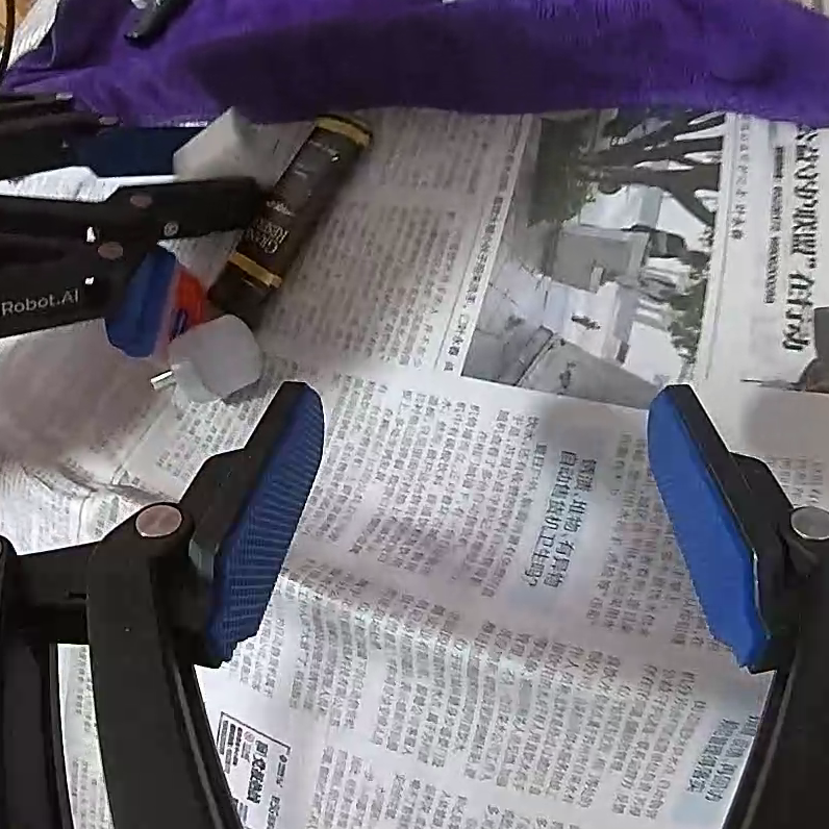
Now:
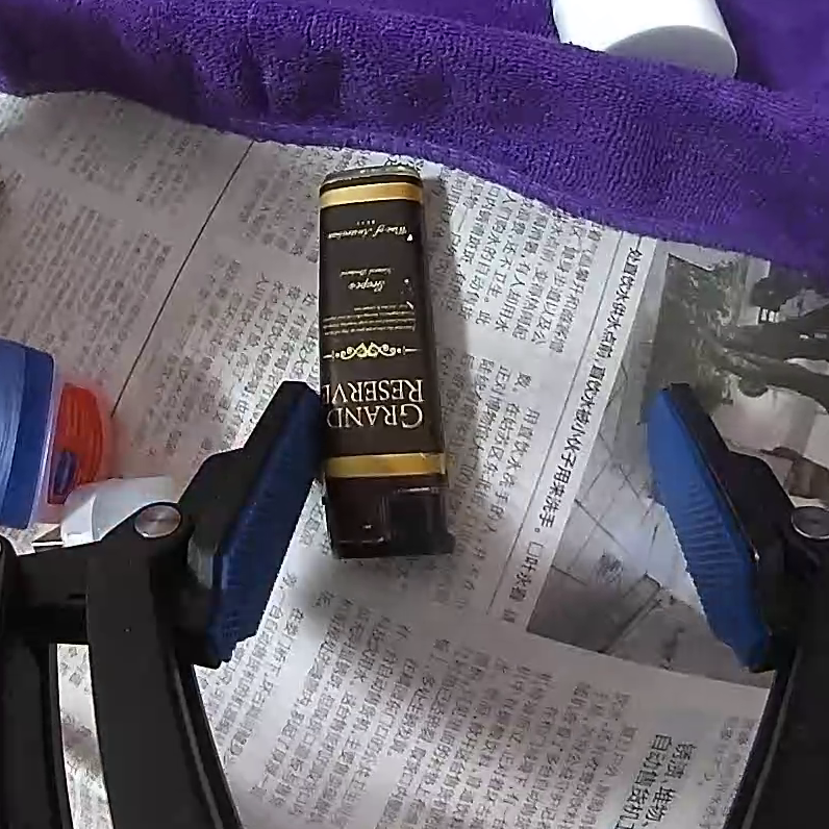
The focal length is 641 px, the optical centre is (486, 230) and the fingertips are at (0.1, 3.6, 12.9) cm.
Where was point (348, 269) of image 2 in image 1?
[334, 172]
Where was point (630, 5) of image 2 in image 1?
out of view
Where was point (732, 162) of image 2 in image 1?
[539, 42]
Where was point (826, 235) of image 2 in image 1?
[624, 73]
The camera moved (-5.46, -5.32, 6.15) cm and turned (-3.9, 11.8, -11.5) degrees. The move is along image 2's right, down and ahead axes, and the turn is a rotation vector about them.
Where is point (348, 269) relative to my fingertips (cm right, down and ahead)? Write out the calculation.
Match in image 1: (334, 172)
Lens distortion: small
Without the rotation = (334, 172) rotated by (3.9, -11.8, 11.5) degrees = (205, 76)
Parallax in y = 76 - 269 = -193 px
Pixels from centre = 76 - 230 = -154 px
Depth = (focal length · move down - pixels from centre · move ahead) / parallax = (641 · (-5.32) - (-154) · 6.15) / (-193) = (-3410.12 - (-947.1)) / (-193) = -2463.02 / (-193) = 12.8 cm
Right of the camera = (x - centre x) · depth / focal length = (348 - 486) · 12.8 / 641 = -2.8 cm
Down from the camera = (y - centre y) · depth / focal length = (269 - 230) · 12.8 / 641 = 0.8 cm
Offset = (right, down, depth) - fingertips = (-2.8, 0.8, 12.8) - (0.1, 3.6, 12.9) = (-2.9, -2.8, -0.1) cm
Is that point where the fingertips would close? no
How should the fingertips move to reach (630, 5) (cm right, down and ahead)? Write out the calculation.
Match in image 1: out of view, so can't triangulate
Estimated depth ≈ 11.7 cm
Right of the camera ≈ 2.8 cm
Down from the camera ≈ -4.4 cm
Offset = (right, down, depth) - fingertips = (2.8, -4.4, 11.7) - (0.1, 3.6, 12.9) = (2.7, -8.0, -1.2) cm
Is that point where the fingertips would close? no
